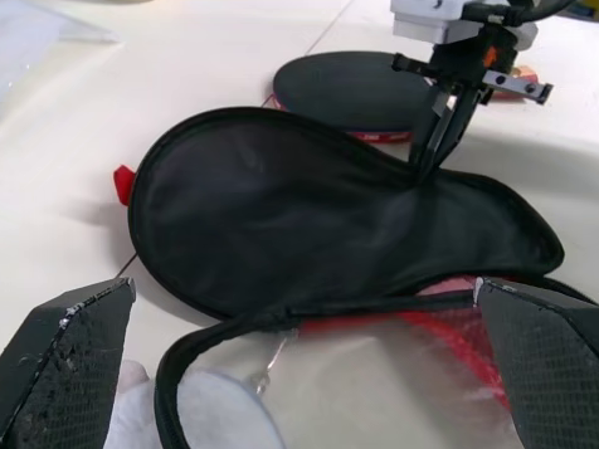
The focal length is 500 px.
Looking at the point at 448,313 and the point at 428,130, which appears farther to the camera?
the point at 428,130

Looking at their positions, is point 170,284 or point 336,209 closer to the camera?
point 170,284

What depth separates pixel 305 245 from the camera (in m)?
0.311

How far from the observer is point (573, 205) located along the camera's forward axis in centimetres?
38.4

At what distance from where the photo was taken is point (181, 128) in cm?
34.2

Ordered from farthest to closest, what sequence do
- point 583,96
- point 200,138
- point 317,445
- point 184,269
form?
point 583,96
point 200,138
point 184,269
point 317,445

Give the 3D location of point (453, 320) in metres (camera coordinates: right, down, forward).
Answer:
(0.081, 0.051, 0.266)

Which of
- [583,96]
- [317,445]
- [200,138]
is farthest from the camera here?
[583,96]

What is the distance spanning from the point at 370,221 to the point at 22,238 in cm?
22.3

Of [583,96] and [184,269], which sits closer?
[184,269]

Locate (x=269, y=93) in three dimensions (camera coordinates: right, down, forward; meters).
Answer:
(-0.028, -0.120, 0.466)

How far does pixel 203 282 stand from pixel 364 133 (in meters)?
0.201

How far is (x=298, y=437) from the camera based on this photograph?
0.224m

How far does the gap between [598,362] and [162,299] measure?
0.781 ft

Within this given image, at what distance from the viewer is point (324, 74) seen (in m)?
0.484

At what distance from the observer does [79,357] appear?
7.0cm

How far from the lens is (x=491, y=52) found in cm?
32.6

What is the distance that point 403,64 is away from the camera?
0.362m

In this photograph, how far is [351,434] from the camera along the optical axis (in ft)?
0.749

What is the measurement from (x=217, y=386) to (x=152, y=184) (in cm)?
18.0

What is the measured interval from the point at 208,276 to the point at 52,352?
220mm

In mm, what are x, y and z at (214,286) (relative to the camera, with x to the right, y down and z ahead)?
(-48, 35, 277)

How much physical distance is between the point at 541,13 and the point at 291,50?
0.276m
